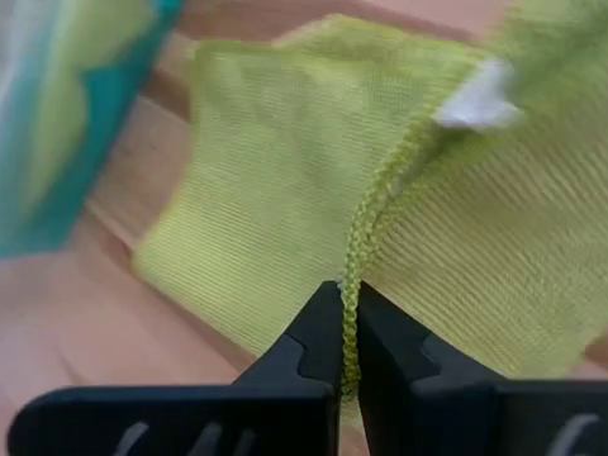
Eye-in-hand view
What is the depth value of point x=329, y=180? Approx. 18.4 cm.
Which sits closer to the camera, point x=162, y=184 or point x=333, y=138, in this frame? Point x=333, y=138.
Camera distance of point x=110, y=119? Approx. 26.2 cm.
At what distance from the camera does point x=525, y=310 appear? Approx. 13.0 cm.
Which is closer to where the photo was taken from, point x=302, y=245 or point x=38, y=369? Point x=302, y=245.
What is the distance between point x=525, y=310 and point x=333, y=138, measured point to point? Approx. 10.1 cm.
